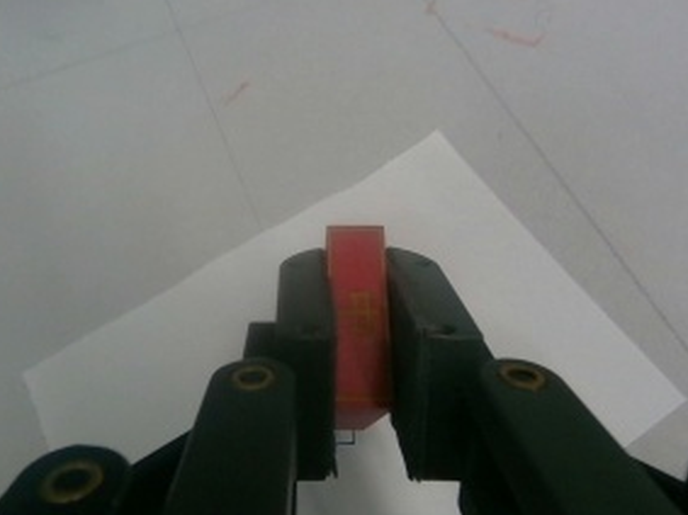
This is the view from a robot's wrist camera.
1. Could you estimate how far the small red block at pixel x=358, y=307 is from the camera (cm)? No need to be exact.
10cm.
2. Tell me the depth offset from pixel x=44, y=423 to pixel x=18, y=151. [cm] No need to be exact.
4cm.
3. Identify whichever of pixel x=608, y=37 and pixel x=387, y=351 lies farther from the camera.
Pixel x=608, y=37.
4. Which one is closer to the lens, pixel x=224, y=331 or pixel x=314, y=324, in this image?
Pixel x=314, y=324.
